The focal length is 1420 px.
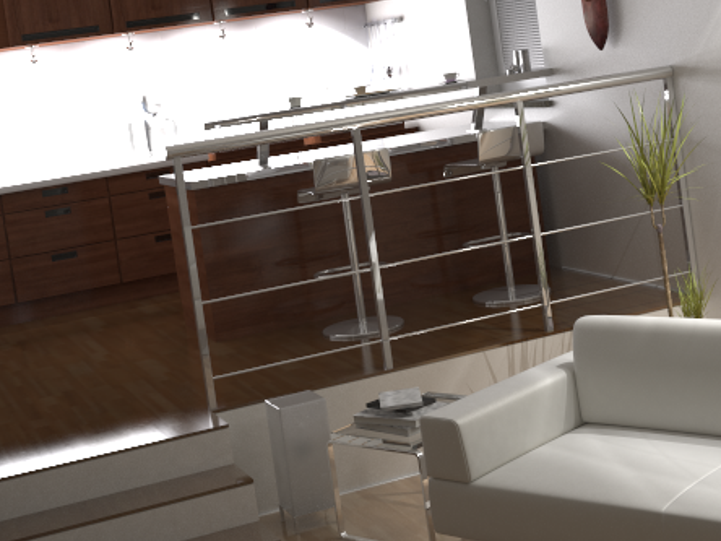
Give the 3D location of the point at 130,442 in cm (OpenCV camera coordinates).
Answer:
(-85, 63, 537)

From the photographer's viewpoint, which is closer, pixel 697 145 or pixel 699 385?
pixel 699 385

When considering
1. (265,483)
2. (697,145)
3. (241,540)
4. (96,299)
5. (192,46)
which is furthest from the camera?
(192,46)

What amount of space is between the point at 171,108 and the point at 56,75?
0.77 metres

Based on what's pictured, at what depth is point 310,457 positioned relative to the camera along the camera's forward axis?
5.50m

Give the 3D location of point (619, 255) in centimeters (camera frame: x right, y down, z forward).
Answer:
(128, -8, 705)

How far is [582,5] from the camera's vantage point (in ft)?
22.1

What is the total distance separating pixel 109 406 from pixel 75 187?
2657 mm

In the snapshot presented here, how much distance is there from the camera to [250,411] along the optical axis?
5728 millimetres

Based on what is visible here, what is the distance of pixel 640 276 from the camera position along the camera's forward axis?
6904 mm

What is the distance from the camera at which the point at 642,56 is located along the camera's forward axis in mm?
6486

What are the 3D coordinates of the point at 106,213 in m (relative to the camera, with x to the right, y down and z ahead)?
(-1.50, -0.34, 8.42)

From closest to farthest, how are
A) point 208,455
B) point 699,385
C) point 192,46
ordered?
1. point 699,385
2. point 208,455
3. point 192,46

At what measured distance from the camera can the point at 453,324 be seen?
6038mm

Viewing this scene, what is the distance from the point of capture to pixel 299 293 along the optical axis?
711cm

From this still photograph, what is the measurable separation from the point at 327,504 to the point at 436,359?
2.67 ft

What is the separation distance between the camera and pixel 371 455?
5933 millimetres

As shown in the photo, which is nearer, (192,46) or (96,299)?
(96,299)

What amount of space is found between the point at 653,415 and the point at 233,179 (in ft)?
9.19

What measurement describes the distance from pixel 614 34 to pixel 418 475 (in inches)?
89.4

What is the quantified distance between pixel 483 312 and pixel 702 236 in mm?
1092

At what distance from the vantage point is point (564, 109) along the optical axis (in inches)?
286

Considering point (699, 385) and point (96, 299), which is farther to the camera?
point (96, 299)
